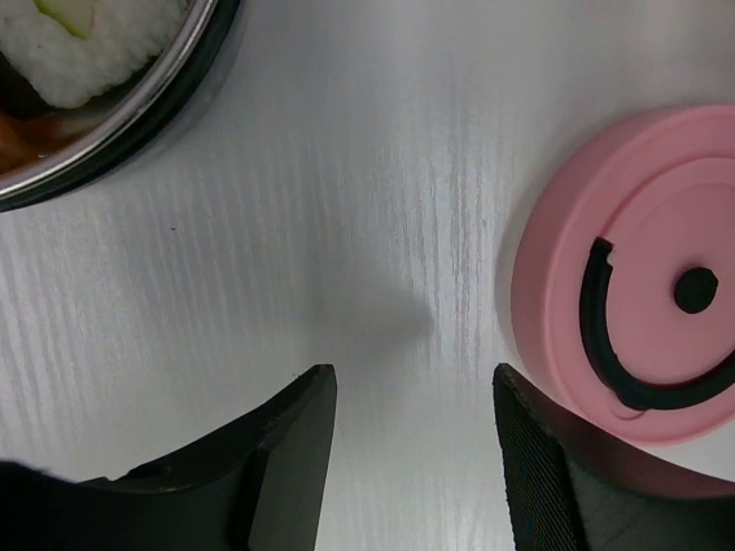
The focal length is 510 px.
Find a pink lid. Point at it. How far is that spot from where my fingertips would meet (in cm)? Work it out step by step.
Where the fingertips would meet: at (410, 377), depth ≈ 14.9 cm
Pink lid: at (657, 320), depth ≈ 17.8 cm
Ahead = object depth - fingertip depth = 17.8 - 14.9 = 2.9 cm
Right of the fingertips ≈ 8.7 cm
Down from the fingertips ≈ -1.6 cm
Distance = √(ahead² + right² + down²) = √(2.9² + 8.7² + (-1.6)²) = 9.3 cm
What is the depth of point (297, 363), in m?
0.163
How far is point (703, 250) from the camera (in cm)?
17.5
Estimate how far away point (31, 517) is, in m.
0.039
